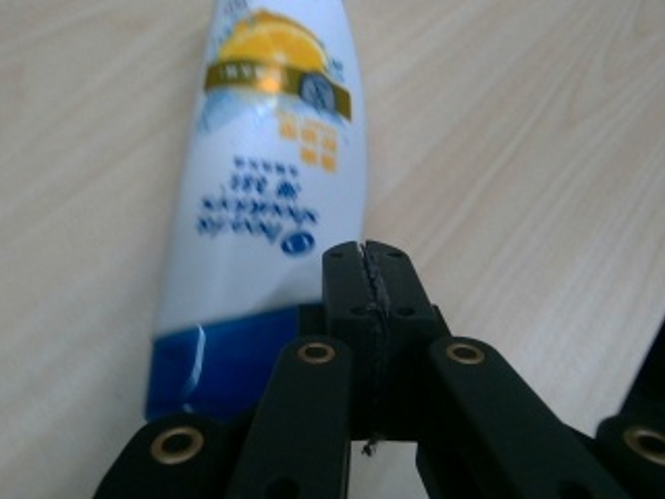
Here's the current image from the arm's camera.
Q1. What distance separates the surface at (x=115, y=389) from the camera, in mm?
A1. 137 millimeters.

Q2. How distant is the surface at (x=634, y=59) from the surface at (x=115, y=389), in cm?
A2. My estimate is 27.2 centimeters.

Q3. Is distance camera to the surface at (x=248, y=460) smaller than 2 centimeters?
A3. nope

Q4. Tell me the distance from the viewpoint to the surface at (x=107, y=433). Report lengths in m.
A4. I'd say 0.132 meters.

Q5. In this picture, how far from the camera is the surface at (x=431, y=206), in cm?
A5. Roughly 17.7 centimeters.

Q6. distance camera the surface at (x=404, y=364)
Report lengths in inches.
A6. 3.1 inches, roughly.

